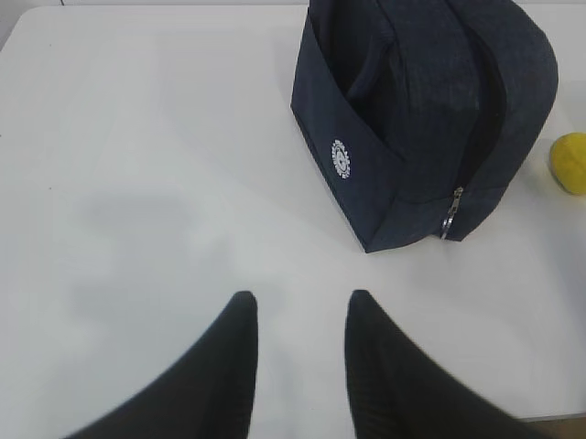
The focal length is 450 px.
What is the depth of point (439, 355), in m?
0.328
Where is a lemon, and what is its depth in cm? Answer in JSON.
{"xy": [569, 164], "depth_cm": 40.8}
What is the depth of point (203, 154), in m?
0.430
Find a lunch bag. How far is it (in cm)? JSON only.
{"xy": [421, 110], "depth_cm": 25.9}
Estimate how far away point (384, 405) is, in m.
0.081
